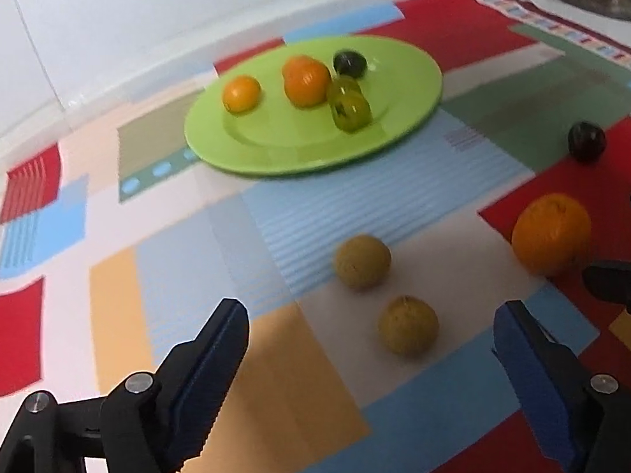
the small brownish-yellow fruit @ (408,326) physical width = 2.5 centimetres
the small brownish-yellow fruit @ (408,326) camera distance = 15.4 centimetres
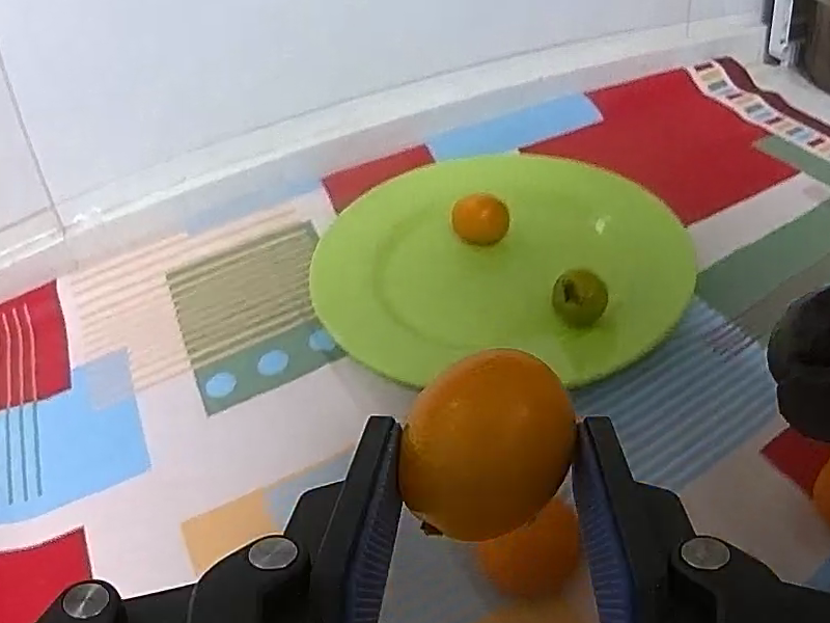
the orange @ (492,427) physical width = 3.0 centimetres
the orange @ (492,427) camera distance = 10.4 centimetres
